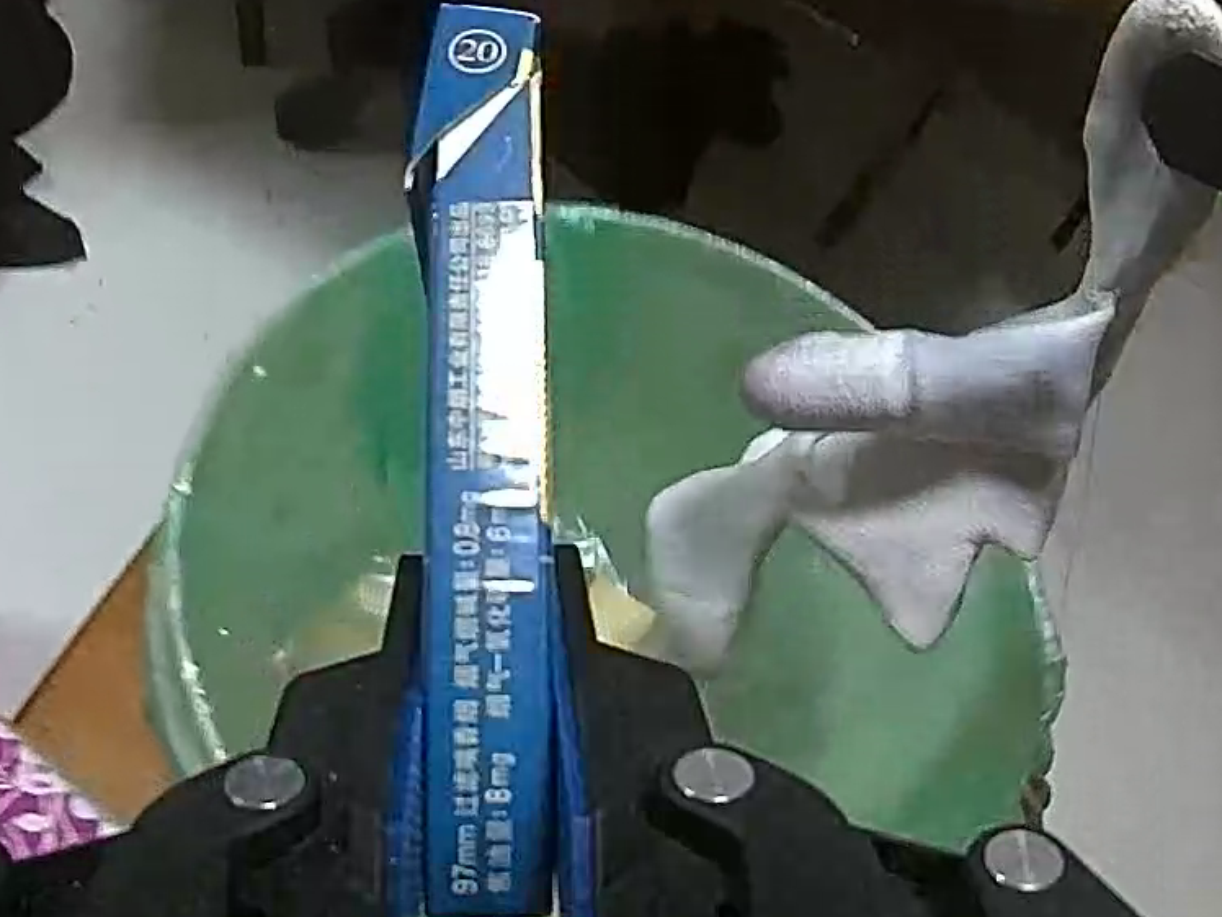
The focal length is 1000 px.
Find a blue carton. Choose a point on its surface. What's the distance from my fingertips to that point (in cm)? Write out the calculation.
Where the fingertips would meet: pixel (489, 612), depth ≈ 13.1 cm
Blue carton: pixel (477, 170), depth ≈ 11.2 cm
Ahead = object depth - fingertip depth = 11.2 - 13.1 = -1.9 cm
Right of the fingertips ≈ -0.1 cm
Down from the fingertips ≈ -5.5 cm
Straight-line distance = √(ahead² + right² + down²) = √((-1.9)² + (-0.1)² + (-5.5)²) = 5.8 cm
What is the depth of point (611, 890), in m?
0.07
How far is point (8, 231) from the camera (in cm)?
116.5
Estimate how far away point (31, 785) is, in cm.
19.0
